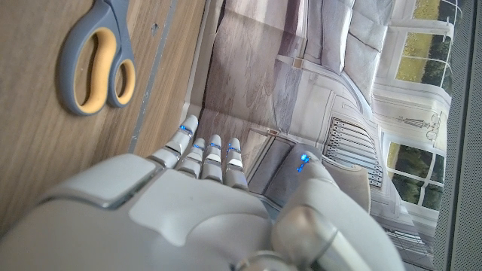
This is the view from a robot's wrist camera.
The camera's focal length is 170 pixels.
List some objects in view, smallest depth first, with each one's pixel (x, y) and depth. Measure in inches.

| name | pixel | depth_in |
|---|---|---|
| grey orange scissors | [106, 19] | 5.3 |
| printed room poster | [367, 83] | 21.8 |

